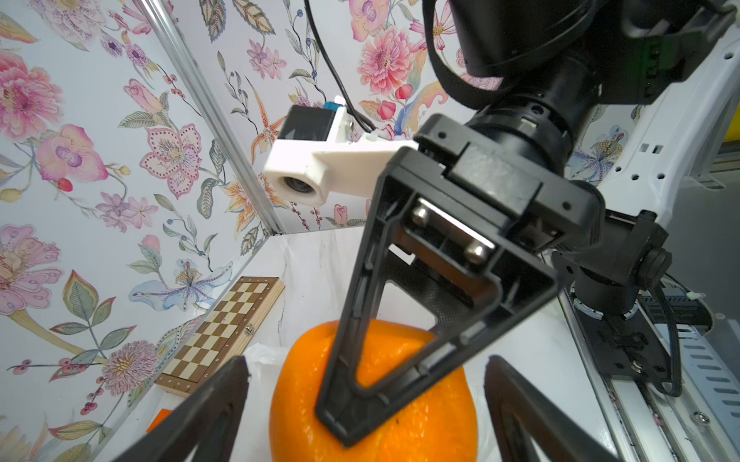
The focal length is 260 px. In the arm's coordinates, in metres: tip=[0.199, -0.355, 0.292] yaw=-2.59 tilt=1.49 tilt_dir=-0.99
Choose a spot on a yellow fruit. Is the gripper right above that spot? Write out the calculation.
Yellow fruit: pixel (430, 432)
Where the gripper would land: (364, 374)
Offset right in the image ≈ 0.019 m
Offset up in the image ≈ -0.017 m
Image right, in the arm's axes = (cos(yaw), sin(yaw)) = (cos(-2.59), sin(-2.59)) = (-0.852, -0.524)
Image up, in the arm's axes = (-sin(yaw), cos(yaw)) = (0.524, -0.852)
Move = offset right × image right + offset up × image up = 0.019 × (-0.852, -0.524) + (-0.017) × (0.524, -0.852) = (-0.025, 0.005) m
New position = tip + move = (0.199, -0.355) + (-0.025, 0.005) = (0.174, -0.350) m
Distance to move = √((-0.025)² + 0.005²) = 0.025 m
Lined up (within 0.02 m)? 0.025 ≥ 0.02, so no
